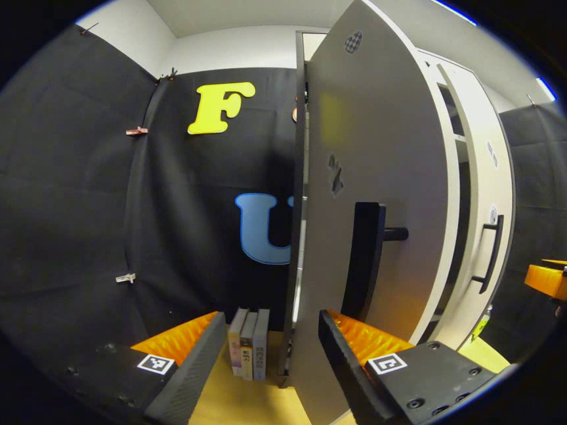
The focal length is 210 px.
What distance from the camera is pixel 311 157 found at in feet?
1.180

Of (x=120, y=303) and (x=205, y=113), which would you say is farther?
(x=205, y=113)

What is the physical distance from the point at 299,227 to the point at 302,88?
317 mm

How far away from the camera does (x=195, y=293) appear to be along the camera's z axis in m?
0.822

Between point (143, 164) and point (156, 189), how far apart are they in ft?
0.492

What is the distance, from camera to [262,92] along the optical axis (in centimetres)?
86.5

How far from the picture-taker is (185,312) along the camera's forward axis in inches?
31.53

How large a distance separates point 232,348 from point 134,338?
55.8 cm

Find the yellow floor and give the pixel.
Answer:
(247, 410)

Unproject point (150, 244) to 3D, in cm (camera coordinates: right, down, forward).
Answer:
(-57.7, 15.6, 77.3)

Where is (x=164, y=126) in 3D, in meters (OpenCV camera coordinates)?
(-0.555, -0.464, 0.797)

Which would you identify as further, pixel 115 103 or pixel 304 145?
pixel 115 103

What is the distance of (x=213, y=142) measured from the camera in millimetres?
849

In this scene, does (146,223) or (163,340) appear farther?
(146,223)

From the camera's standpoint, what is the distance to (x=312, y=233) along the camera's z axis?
34.7cm

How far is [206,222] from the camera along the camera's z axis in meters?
0.845

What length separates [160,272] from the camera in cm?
78.0

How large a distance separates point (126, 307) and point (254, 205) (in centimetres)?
76.0
